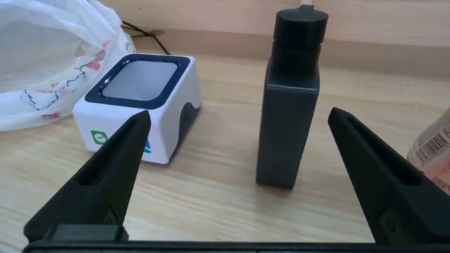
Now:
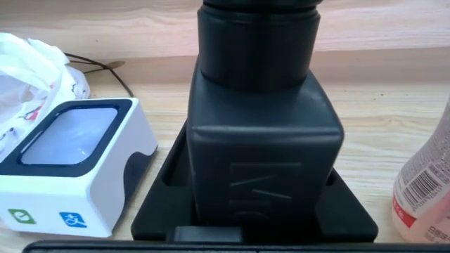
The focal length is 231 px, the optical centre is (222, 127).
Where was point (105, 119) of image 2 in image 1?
[167, 72]
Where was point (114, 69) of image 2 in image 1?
[156, 36]
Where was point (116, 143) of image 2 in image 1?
[178, 90]
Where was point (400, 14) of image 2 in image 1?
[439, 11]
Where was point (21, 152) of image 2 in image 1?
[101, 87]
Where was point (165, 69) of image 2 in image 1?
[203, 42]
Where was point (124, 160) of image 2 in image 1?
[181, 106]
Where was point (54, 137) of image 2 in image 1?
[126, 80]
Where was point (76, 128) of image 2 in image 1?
[144, 75]
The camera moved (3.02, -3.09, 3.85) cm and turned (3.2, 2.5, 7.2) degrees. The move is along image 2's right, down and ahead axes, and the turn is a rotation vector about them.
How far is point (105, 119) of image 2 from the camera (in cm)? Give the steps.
In image 1: (167, 72)
Lens distortion: small
Corrected for the turn = (167, 72) rotated by (-3.2, -2.5, -7.2) degrees = (151, 93)
Shift in x = 151 − 105 = 46 px
Pixels from centre = 151 − 222 = -71 px
Depth = (focal length × move right − pixels from centre × move ahead) ÷ shift = (231 × 3.02 − (-71) × 3.85) ÷ 46 = (697.62 − (-273.35)) ÷ 46 = 970.97 ÷ 46 = 21.1 cm
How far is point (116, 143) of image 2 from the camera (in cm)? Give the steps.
In image 1: (178, 90)
Lens distortion: small
Corrected for the turn = (178, 90) rotated by (-3.2, -2.5, -7.2) degrees = (164, 109)
Shift in x = 164 − 116 = 48 px
Pixels from centre = 164 − 222 = -58 px
Depth = (focal length × move right − pixels from centre × move ahead) ÷ shift = (231 × 3.02 − (-58) × 3.85) ÷ 48 = (697.62 − (-223.3)) ÷ 48 = 920.92 ÷ 48 = 19.2 cm
